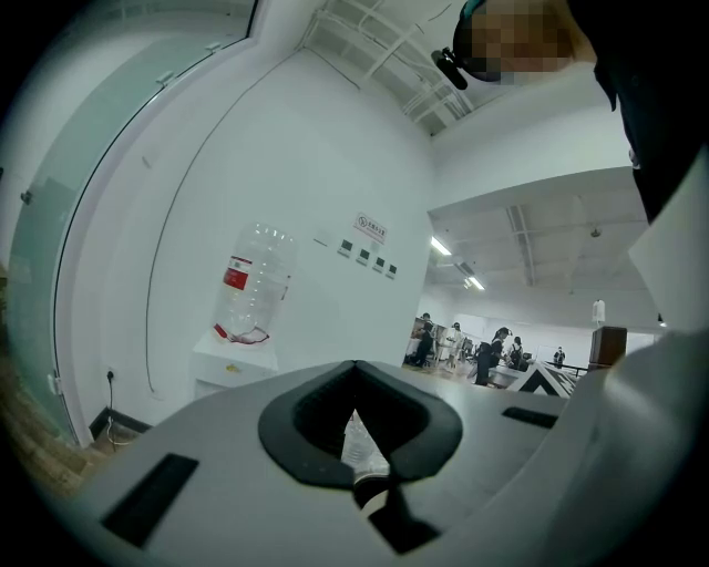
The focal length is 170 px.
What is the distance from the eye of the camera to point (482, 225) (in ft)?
9.272

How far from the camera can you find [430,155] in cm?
151.4

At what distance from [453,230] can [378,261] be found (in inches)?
128.01

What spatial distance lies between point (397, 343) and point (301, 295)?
793mm

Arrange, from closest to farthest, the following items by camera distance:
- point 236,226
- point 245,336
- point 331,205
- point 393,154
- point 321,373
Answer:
point 321,373 → point 245,336 → point 236,226 → point 331,205 → point 393,154

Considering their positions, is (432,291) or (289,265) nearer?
(289,265)

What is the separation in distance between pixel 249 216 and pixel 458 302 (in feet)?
19.983

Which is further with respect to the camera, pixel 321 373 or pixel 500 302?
pixel 500 302

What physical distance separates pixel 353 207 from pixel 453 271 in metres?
4.222

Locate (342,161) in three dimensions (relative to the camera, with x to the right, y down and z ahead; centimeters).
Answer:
(-7.8, -78.7, 95.6)

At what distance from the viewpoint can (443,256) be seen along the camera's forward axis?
3824 millimetres

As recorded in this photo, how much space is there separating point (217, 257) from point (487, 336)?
6410 millimetres

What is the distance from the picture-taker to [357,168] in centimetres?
101.3

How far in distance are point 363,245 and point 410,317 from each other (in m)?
0.677

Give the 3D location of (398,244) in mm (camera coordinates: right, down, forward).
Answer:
(319, -272, 1191)

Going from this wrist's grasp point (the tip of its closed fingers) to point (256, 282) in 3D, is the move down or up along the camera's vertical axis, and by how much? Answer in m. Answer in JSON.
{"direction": "up", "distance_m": 0.047}

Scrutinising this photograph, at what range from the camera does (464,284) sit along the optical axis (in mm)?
4532

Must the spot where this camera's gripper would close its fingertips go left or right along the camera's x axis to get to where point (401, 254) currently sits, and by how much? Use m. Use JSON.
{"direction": "right", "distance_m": 0.340}

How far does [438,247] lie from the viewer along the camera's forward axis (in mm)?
3421

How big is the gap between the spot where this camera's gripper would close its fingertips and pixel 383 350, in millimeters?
1117

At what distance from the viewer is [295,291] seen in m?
0.820

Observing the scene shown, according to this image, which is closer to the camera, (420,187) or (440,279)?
(420,187)

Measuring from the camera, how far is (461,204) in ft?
3.804

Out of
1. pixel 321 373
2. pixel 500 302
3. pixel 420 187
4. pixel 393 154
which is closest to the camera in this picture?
pixel 321 373

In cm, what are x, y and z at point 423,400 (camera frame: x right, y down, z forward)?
(3.0, 5.2, 6.1)

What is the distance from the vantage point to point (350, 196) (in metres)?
0.987

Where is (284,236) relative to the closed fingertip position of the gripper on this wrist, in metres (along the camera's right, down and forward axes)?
(-0.264, -0.216, 0.461)
